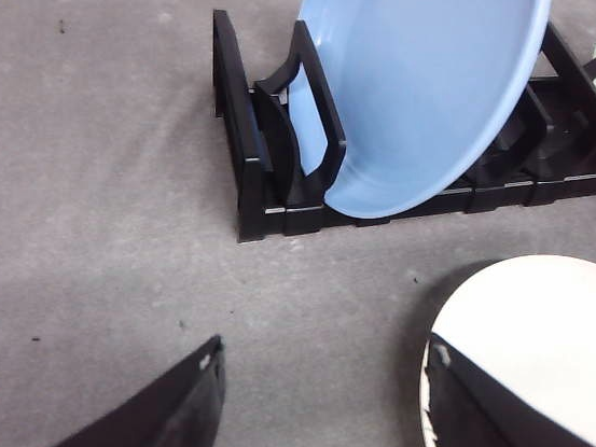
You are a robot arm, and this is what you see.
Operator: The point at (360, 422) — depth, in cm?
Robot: Roughly 26.2 cm from the viewpoint.
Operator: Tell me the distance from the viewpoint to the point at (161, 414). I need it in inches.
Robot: Roughly 3.4 in from the viewpoint.
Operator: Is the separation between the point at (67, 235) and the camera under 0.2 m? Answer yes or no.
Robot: No
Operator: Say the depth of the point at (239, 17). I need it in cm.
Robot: 43.3 cm or so.
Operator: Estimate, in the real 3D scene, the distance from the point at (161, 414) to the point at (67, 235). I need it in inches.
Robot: approx 9.5 in
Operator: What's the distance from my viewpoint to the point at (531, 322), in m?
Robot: Close to 0.303 m.
